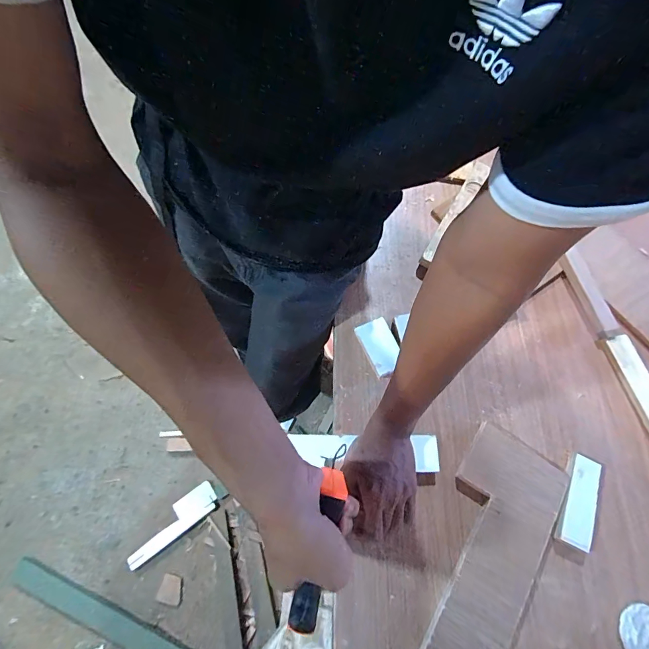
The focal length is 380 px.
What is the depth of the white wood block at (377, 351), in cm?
55.2
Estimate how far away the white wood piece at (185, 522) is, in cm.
108.6
